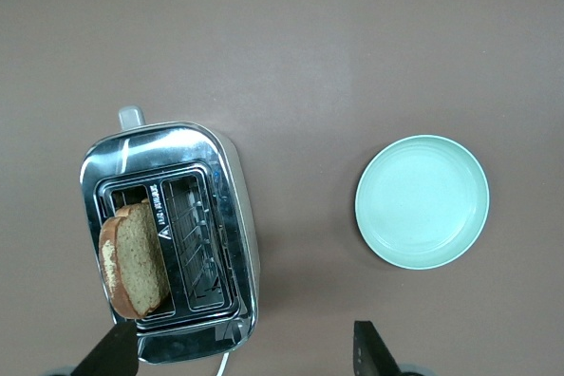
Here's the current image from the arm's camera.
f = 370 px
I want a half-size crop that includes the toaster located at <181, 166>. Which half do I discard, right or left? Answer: Right
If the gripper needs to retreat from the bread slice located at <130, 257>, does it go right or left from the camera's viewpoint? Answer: Right
